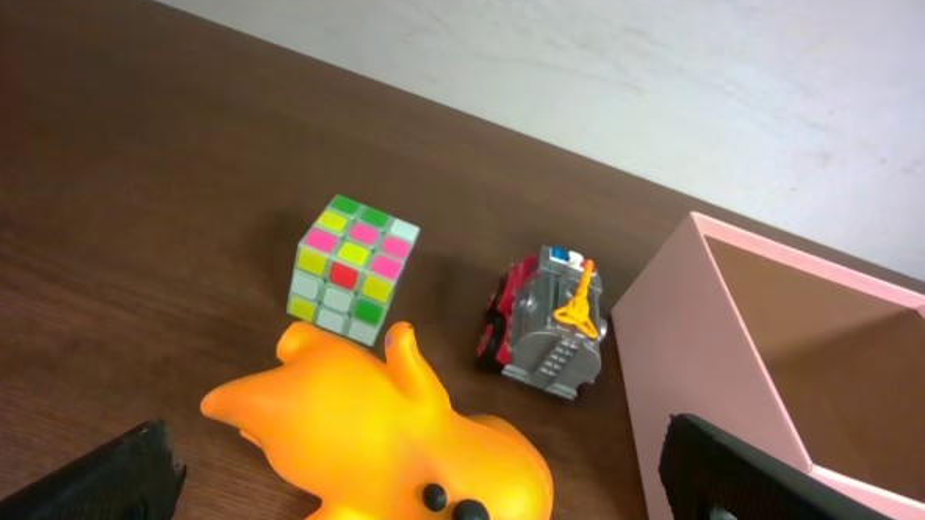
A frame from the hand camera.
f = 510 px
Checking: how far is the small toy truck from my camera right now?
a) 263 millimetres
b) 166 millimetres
a
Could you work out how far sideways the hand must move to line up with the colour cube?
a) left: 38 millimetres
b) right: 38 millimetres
a
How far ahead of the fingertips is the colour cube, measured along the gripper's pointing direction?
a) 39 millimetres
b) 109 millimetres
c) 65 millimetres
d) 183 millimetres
d
